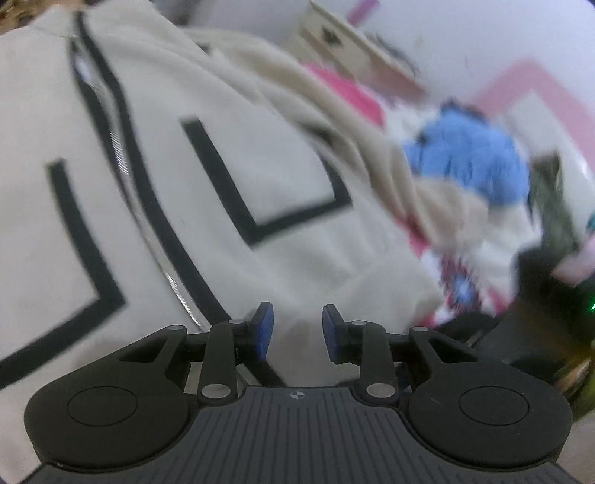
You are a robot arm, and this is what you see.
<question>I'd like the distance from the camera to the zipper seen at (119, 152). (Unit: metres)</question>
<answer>0.151 m</answer>
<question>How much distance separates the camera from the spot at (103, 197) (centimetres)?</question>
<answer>14.0 cm</answer>
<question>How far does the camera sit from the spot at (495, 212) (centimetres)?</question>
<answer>38.9 cm</answer>
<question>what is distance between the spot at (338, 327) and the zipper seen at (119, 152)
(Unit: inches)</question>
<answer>6.8 in</answer>
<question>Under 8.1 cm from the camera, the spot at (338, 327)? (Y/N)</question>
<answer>N</answer>
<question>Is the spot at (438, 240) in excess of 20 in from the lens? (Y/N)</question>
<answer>N</answer>
